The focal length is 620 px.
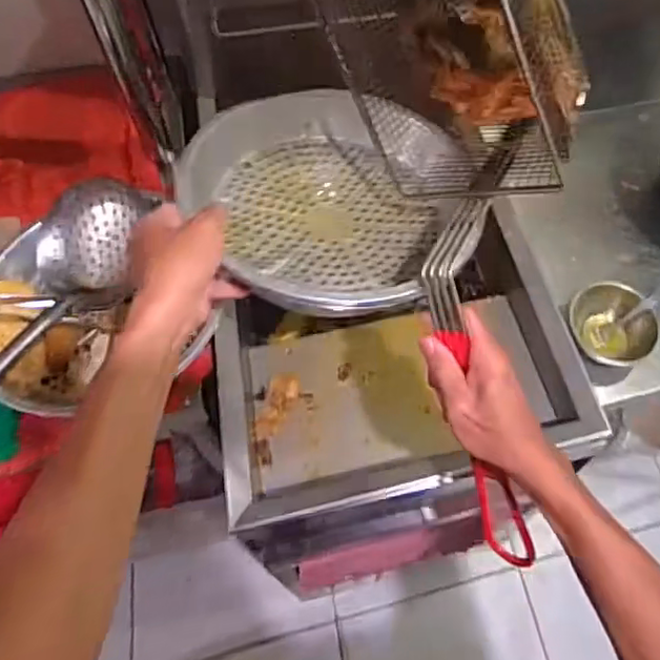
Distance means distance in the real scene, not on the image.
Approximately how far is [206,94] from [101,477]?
27.15 inches

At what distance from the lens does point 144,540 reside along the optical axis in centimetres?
149.6

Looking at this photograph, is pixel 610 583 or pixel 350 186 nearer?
pixel 610 583

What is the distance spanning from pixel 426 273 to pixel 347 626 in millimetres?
1154

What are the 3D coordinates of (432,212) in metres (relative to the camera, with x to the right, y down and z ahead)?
(0.104, -0.121, 0.588)

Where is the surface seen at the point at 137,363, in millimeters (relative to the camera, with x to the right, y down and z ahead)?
(-114, 13, 408)

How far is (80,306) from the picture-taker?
0.739 meters

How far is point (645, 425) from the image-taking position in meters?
1.297

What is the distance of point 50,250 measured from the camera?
0.740 metres

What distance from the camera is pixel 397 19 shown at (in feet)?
1.610

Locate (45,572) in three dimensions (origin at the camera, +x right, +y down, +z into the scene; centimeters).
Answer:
(-13.8, 11.3, 36.3)

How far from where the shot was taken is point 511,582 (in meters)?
1.442

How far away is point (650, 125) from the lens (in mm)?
1091

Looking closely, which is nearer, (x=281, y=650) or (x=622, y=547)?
(x=622, y=547)

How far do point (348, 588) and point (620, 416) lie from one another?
67.8cm

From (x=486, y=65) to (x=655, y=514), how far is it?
137.1 centimetres

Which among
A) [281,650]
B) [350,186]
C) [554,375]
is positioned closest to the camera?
[350,186]

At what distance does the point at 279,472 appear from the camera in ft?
2.460

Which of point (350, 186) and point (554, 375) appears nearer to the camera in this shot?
point (350, 186)

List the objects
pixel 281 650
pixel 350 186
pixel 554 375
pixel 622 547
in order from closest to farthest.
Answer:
pixel 622 547 → pixel 350 186 → pixel 554 375 → pixel 281 650

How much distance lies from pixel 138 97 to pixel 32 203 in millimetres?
228

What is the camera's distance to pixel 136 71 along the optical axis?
750 mm

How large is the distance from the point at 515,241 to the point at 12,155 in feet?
2.271
